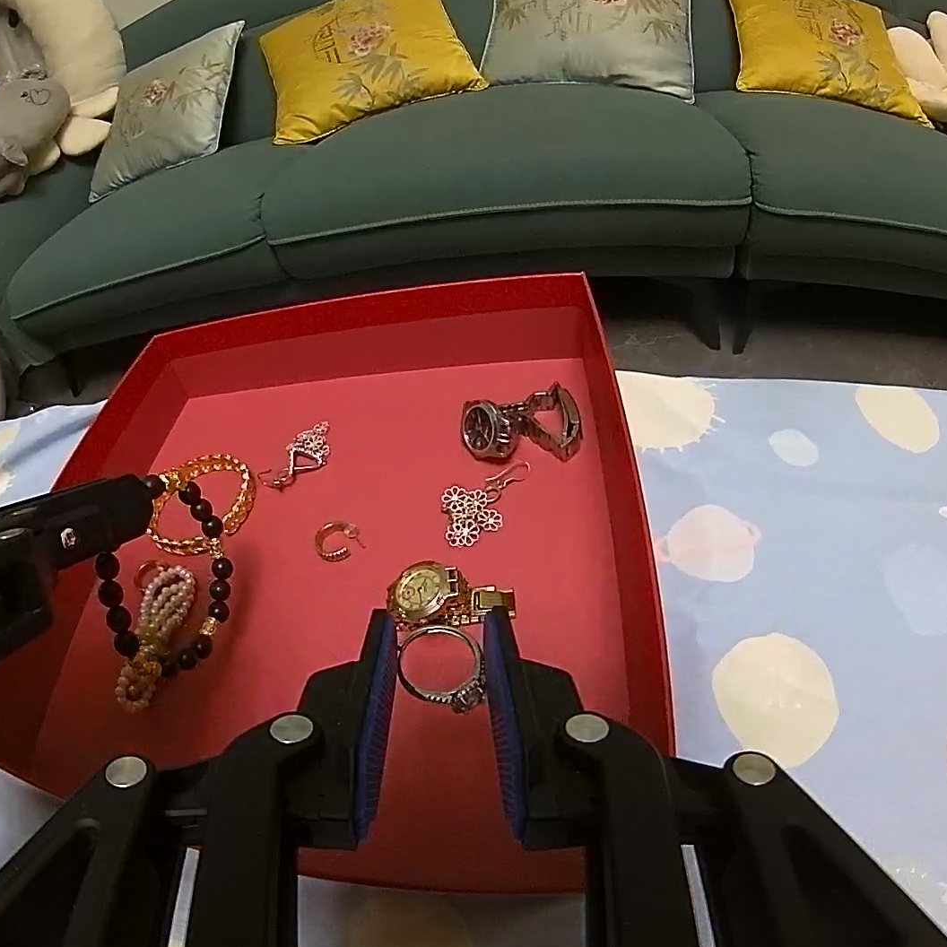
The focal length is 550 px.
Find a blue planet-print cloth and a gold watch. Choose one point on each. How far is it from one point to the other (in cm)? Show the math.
Blue planet-print cloth: pixel (803, 547), depth: about 17.4 cm
Gold watch: pixel (429, 592), depth: about 18.0 cm
Gap across the image: about 14.1 cm
Depth gap = 18.0 - 17.4 = 0.6 cm
Straight-line distance = sqrt(gap across the image^2 + depth gap^2) = sqrt(14.1^2 + 0.6^2) = 14.1 cm
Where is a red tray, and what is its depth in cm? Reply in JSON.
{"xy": [389, 365], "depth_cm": 28.5}
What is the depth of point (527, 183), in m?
0.632
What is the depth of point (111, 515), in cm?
12.7
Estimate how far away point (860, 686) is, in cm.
13.4
